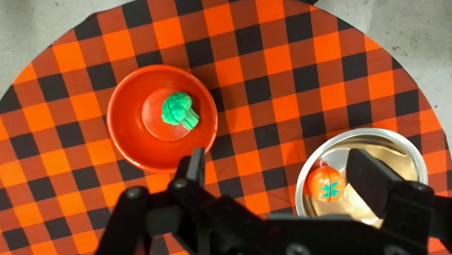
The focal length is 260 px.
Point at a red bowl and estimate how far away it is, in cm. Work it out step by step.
Pixel: (122, 134)
Opposite edges: (114, 145), (207, 89)
Apparent span = √((207 − 114)² + (145 − 89)²) = 109 px
True span ≈ 16.8 cm
Distance = focal length × true span ÷ apparent span = 260 × 16.8 ÷ 109 = 40.1 cm
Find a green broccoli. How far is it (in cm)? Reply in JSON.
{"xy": [179, 109], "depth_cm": 39.7}
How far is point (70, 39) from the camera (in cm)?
42.5
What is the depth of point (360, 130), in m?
0.37
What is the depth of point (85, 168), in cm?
46.5
